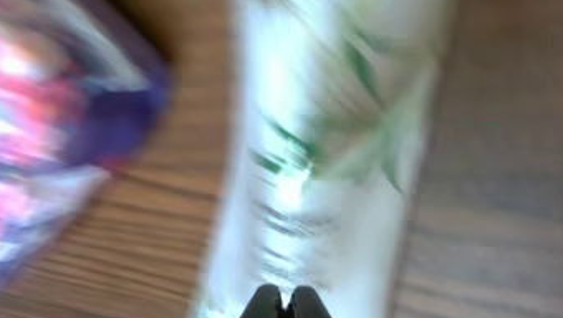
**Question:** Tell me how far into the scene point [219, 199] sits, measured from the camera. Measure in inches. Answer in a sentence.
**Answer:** From the lens, point [219, 199] is about 7.4 inches away.

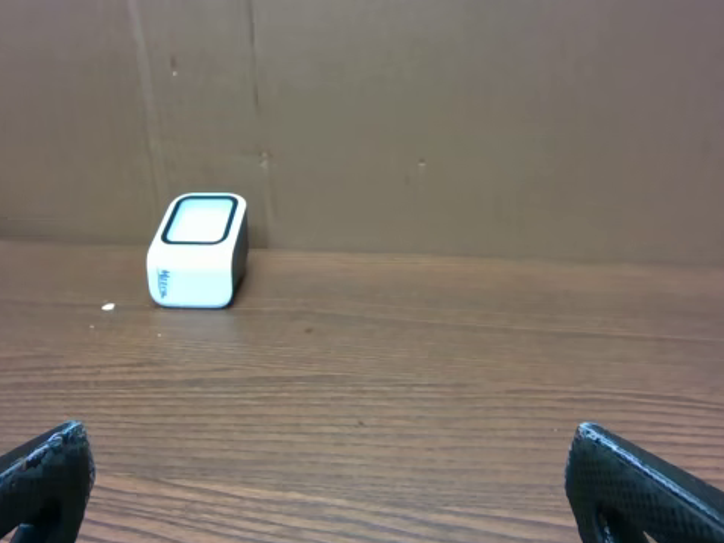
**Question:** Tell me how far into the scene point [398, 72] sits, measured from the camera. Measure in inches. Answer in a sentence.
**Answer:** From the lens, point [398, 72] is about 21.8 inches away.

